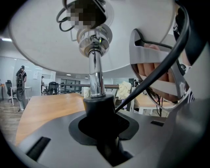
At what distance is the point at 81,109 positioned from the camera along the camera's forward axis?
386 mm
